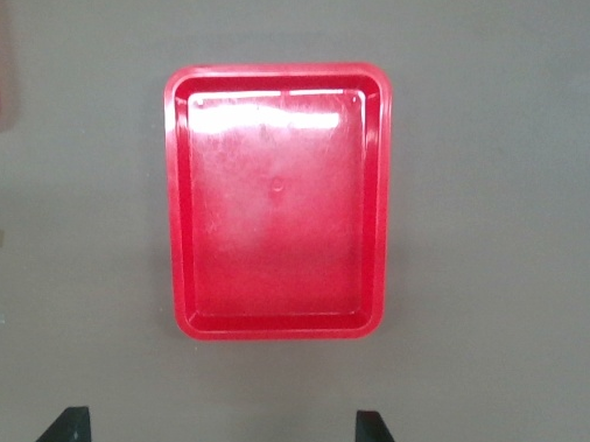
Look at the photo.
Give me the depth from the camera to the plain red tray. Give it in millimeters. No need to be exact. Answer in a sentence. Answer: From the viewpoint of this photo, the plain red tray is 572 millimetres away.
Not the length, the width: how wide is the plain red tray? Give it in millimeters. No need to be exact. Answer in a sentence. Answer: The physical width of the plain red tray comes out to 262 millimetres.
